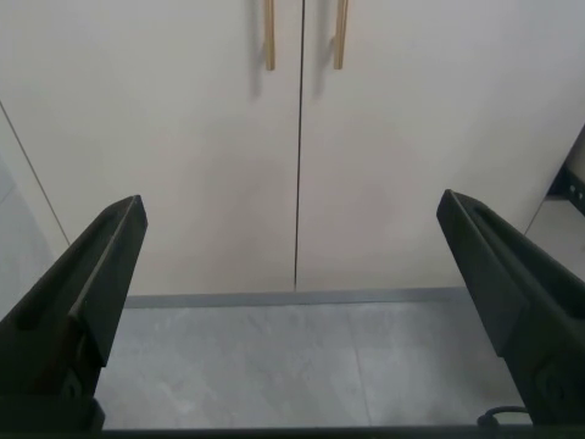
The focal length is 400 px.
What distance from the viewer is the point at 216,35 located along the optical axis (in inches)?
17.72

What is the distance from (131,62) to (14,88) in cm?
15.6

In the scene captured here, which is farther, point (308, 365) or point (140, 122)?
point (308, 365)

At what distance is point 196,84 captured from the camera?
1.595 ft

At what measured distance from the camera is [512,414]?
0.73 m

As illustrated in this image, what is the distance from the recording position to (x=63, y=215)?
0.61m

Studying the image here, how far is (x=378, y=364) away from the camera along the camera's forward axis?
79.9cm

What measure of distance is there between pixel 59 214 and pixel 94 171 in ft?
0.37

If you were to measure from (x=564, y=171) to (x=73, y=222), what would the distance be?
0.79 m

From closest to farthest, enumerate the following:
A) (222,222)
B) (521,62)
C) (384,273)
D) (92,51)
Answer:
(92,51) → (521,62) → (222,222) → (384,273)

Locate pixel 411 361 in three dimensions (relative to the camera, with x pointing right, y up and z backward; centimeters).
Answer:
(23.6, -28.5, -80.7)

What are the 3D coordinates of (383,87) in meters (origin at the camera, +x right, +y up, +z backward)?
(0.115, 0.169, -0.516)

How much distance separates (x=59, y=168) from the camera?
0.55m

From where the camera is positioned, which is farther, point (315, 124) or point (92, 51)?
point (315, 124)

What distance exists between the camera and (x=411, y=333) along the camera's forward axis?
0.86 meters

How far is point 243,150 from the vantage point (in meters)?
0.56

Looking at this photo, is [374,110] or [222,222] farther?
[222,222]

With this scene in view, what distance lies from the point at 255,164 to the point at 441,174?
28.7 centimetres

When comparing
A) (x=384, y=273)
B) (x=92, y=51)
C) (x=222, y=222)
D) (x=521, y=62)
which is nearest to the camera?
(x=92, y=51)

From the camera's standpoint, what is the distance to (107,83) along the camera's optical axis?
1.554 feet

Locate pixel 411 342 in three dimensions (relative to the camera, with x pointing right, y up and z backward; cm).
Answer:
(24.6, -25.6, -84.1)

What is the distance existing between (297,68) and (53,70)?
0.975 feet

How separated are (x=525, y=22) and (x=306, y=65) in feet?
0.85
